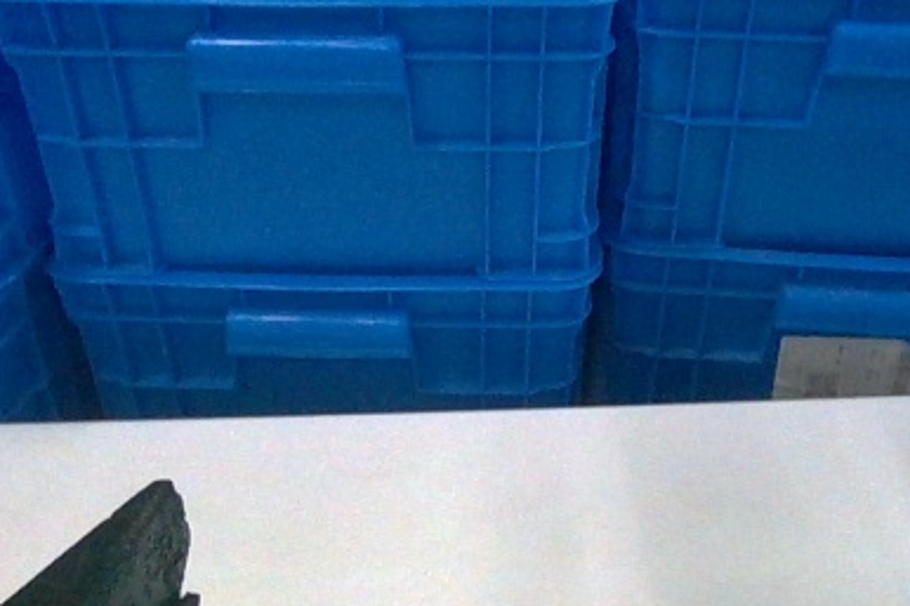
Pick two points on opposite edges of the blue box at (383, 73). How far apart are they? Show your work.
True span ≈ 28.7 cm
Opposite edges: (17, 73), (602, 73)
Apparent span = 602 - 17 = 585 px
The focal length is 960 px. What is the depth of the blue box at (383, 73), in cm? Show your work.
Depth = focal length · true span / apparent span = 960 · 28.7 / 585 = 47.1 cm
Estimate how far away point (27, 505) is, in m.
0.45
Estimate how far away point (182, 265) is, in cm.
53.2
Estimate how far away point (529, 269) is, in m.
0.53
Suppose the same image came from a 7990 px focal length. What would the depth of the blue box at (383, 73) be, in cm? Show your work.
Depth = focal length · true span / apparent span = 7990 · 28.7 / 585 = 392.0 cm
